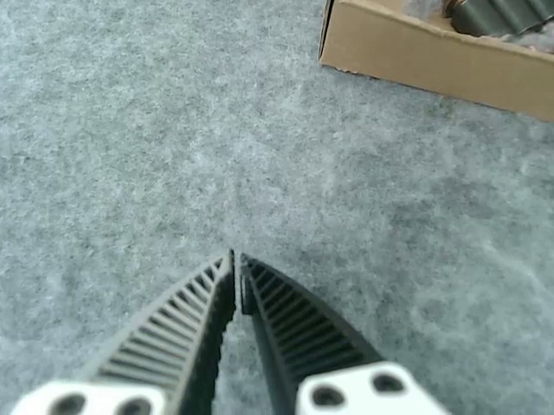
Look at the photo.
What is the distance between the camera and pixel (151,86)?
19.3 cm
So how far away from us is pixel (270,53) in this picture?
19.7 cm
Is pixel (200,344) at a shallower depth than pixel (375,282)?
yes
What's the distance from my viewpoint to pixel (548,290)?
15.4 cm
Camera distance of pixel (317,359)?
8.7 cm
